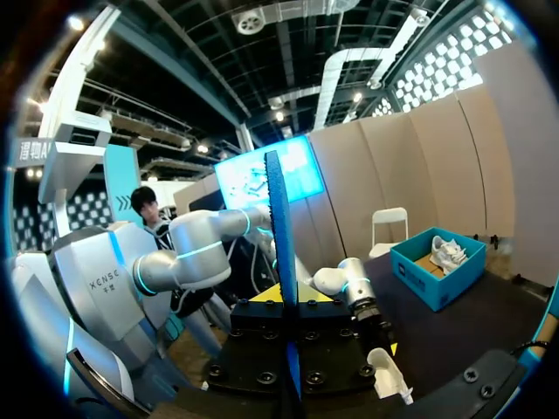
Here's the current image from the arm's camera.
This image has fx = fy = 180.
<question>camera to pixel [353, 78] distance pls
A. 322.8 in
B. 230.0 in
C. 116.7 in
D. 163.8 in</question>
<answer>D.</answer>
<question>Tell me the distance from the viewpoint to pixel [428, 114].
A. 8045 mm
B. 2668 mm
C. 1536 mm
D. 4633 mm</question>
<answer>C.</answer>
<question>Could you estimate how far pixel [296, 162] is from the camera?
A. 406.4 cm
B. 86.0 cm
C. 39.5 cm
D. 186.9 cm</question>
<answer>D.</answer>
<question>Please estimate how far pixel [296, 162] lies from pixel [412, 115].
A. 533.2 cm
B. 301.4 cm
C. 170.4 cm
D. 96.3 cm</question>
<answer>C.</answer>
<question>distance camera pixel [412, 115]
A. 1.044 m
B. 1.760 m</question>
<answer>B.</answer>
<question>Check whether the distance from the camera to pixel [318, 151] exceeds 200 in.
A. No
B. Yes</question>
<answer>A.</answer>
